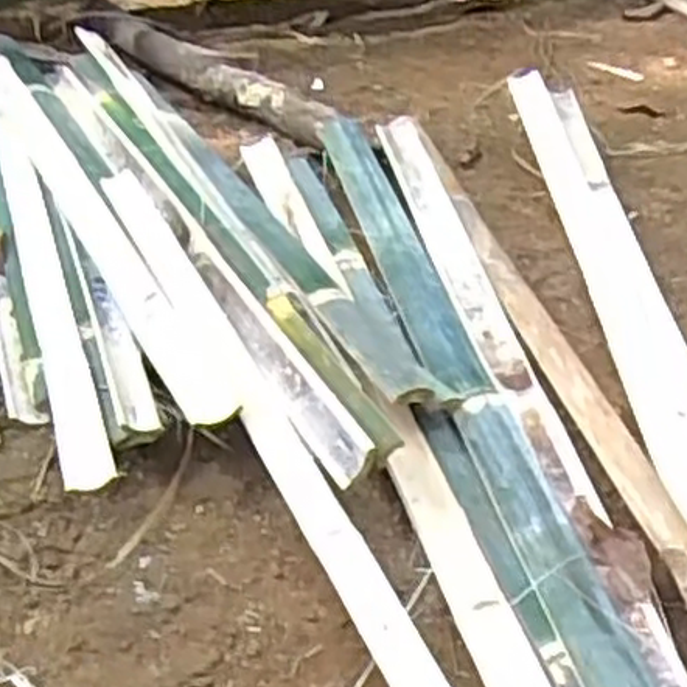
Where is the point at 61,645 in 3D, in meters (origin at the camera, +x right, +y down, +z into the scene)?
(-0.173, 0.185, 0.657)

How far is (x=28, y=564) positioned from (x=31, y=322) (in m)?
0.257

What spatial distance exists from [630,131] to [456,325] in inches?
18.97

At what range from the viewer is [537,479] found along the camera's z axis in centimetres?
72.5

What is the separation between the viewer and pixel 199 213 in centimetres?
96.9

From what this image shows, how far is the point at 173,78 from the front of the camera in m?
1.393

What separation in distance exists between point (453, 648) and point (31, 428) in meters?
0.354

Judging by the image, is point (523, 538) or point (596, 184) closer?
point (523, 538)

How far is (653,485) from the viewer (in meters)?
0.727

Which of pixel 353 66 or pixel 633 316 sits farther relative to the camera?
pixel 353 66

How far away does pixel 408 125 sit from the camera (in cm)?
114.9

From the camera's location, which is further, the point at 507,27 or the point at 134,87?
the point at 507,27

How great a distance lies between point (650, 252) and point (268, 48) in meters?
0.744

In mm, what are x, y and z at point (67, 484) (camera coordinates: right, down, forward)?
(-185, 94, 720)

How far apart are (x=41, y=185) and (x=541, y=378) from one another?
20.87 inches

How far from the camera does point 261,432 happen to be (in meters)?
0.751

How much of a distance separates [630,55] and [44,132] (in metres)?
0.778

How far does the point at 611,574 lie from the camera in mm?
676

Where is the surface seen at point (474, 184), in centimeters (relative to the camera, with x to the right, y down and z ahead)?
(14.0, -17.0, 112.6)

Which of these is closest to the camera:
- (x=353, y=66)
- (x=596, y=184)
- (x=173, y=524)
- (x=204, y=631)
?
(x=204, y=631)

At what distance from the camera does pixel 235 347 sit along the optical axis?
2.660 feet

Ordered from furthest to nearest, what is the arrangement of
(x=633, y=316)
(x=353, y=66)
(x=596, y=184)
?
(x=353, y=66) → (x=596, y=184) → (x=633, y=316)

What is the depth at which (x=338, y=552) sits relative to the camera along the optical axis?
0.686 metres
